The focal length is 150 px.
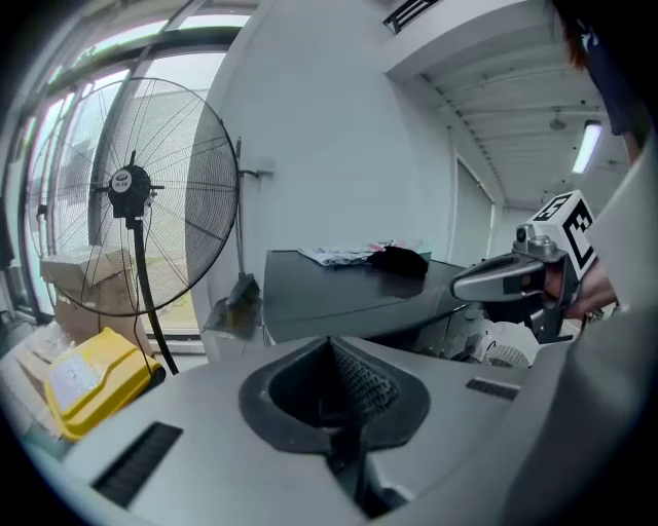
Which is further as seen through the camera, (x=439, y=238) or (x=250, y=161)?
(x=439, y=238)

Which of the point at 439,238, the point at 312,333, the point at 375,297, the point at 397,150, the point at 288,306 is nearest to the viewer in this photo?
the point at 312,333

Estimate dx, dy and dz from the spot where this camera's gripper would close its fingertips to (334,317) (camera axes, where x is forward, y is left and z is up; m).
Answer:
(0.043, 0.001, -0.005)

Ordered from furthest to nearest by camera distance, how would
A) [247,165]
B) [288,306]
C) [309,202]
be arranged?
[309,202] > [247,165] > [288,306]

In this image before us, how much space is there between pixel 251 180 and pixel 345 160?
58.1 centimetres

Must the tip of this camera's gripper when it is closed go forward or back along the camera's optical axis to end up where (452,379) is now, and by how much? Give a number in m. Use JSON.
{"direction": "back", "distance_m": 0.069}

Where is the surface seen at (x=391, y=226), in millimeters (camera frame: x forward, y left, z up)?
(1157, -496, 268)

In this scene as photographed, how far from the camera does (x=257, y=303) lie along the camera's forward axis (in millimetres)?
729

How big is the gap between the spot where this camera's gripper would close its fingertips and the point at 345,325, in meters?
0.04

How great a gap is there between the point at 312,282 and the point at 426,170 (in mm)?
1690

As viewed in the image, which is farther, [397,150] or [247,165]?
[397,150]

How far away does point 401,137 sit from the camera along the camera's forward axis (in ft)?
3.43

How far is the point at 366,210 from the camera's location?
1019mm

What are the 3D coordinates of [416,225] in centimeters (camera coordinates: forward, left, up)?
(131.4, -82.6, 32.7)

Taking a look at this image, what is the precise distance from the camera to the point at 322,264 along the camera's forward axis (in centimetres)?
36.3

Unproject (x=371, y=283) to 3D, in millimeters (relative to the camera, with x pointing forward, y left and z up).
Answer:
(266, -77, -40)

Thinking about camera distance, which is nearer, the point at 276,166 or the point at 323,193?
the point at 276,166

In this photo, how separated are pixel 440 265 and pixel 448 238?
1740 millimetres

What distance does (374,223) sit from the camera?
3.526ft

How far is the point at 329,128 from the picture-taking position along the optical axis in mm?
784

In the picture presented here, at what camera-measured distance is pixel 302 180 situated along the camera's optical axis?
791mm

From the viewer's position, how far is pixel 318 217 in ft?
2.87

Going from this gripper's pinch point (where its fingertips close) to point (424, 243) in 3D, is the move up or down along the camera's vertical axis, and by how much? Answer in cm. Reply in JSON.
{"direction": "up", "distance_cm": 11.1}

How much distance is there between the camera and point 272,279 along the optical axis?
0.25 metres

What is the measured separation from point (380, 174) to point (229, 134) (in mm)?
983

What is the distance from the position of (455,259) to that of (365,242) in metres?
1.95

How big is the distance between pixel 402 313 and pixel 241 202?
771 mm
